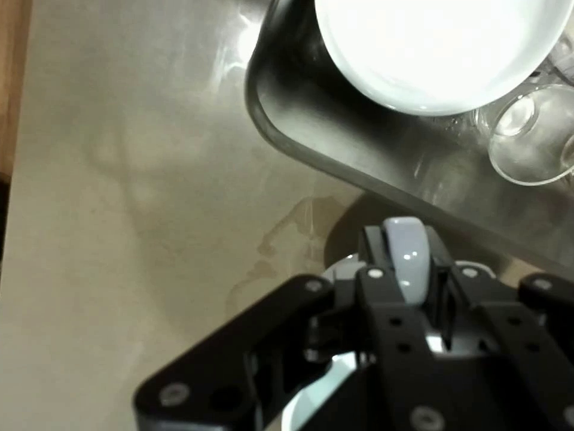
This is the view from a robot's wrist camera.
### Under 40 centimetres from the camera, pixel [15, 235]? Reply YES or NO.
YES

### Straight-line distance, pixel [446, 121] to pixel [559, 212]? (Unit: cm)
14.4

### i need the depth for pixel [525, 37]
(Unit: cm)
27.4

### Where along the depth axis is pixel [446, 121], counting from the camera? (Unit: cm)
36.0

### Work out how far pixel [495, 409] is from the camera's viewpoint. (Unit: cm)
7.9

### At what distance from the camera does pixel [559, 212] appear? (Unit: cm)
38.9

